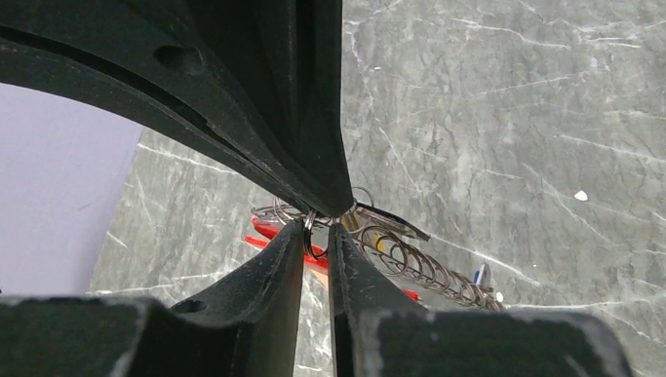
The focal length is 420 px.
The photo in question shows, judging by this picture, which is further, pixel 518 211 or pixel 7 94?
pixel 7 94

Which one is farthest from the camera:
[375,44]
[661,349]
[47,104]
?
[47,104]

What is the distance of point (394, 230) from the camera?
17.6cm

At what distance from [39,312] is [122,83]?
6.4 centimetres

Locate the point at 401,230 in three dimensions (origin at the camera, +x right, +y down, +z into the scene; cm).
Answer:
(2.9, 1.8, 18.0)

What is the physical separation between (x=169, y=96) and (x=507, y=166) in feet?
1.143

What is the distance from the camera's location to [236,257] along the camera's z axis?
50.0 cm

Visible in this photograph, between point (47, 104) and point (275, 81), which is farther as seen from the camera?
point (47, 104)

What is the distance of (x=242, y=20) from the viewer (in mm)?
104

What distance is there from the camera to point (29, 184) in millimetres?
561

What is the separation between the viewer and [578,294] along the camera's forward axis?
32.0 cm

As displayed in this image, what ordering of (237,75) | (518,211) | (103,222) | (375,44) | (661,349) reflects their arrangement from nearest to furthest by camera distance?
(237,75)
(661,349)
(518,211)
(375,44)
(103,222)

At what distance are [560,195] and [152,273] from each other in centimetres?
49.2

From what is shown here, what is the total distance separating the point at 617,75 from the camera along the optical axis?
36.3cm

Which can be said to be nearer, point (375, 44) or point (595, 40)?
point (595, 40)

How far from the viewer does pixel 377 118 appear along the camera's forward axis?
0.473 m

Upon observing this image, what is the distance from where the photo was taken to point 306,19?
0.408 ft

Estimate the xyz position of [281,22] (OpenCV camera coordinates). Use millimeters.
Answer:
(-13, -43, 107)

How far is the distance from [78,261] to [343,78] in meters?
0.471

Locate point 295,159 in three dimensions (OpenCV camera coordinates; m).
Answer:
(-0.010, -0.008, 0.117)

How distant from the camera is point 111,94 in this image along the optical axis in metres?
0.091

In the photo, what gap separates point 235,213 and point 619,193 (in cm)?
40.1

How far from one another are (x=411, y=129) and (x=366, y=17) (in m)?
0.192
